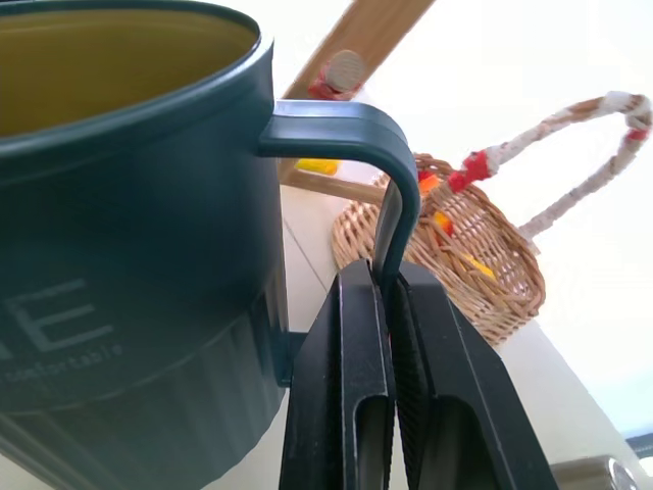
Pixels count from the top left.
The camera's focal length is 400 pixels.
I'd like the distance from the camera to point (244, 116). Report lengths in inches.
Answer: roughly 2.5 inches
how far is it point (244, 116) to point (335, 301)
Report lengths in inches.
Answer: roughly 1.5 inches
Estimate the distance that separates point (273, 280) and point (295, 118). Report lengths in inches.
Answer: roughly 1.4 inches
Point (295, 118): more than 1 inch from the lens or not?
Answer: yes
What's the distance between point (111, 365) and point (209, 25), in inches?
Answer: roughly 3.0 inches
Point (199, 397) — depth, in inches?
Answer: roughly 3.4 inches
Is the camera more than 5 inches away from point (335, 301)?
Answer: no
